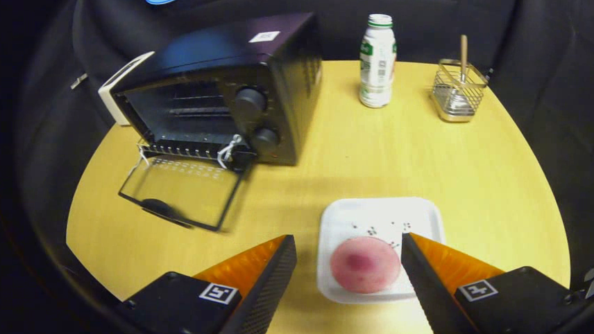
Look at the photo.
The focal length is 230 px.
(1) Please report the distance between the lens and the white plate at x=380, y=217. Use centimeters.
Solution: It's 27.2 cm away.
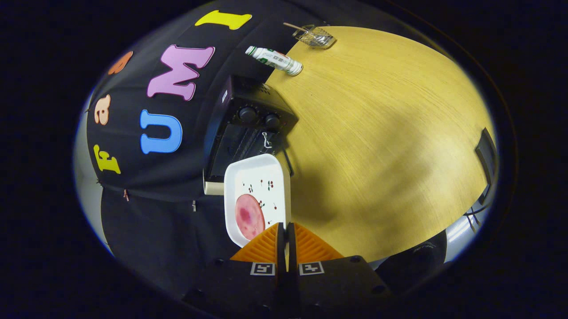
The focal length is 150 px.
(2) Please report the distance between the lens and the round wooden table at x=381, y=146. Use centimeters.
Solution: It's 20.4 cm away.
